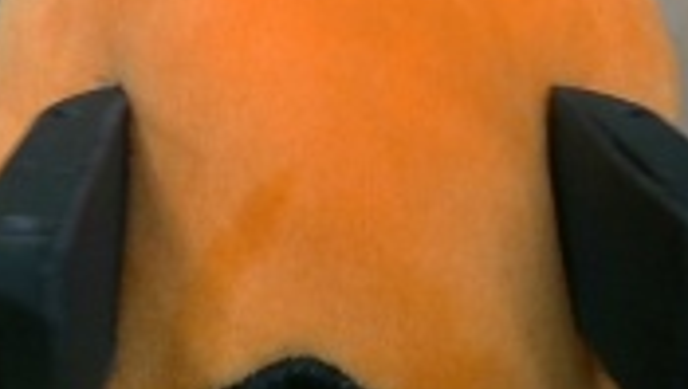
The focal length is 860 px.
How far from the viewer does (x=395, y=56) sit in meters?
0.098

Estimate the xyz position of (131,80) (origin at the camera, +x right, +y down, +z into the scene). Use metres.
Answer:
(-0.026, -0.014, 0.102)

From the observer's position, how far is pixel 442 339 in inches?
3.61

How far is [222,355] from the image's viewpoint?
9.0 cm

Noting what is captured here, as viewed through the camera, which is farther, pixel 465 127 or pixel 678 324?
pixel 465 127

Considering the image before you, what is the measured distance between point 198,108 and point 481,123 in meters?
0.032

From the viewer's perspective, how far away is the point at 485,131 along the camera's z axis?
99 millimetres

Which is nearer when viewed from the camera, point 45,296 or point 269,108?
point 45,296

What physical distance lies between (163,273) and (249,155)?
0.016 meters

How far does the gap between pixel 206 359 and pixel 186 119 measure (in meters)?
0.026

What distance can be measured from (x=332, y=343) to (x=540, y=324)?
23 mm

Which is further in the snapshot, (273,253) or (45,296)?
(273,253)

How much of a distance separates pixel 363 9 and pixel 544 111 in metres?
0.025

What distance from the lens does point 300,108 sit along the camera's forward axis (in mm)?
95

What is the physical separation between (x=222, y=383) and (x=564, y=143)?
4.5 cm

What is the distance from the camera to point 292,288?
0.298ft

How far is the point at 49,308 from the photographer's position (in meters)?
0.068

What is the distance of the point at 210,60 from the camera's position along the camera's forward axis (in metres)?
0.097

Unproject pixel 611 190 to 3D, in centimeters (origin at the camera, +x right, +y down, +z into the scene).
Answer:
(2.6, -0.1, 8.7)

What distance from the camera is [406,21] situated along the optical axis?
102mm

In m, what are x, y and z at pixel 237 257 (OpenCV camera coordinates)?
(-0.011, 0.006, 0.092)
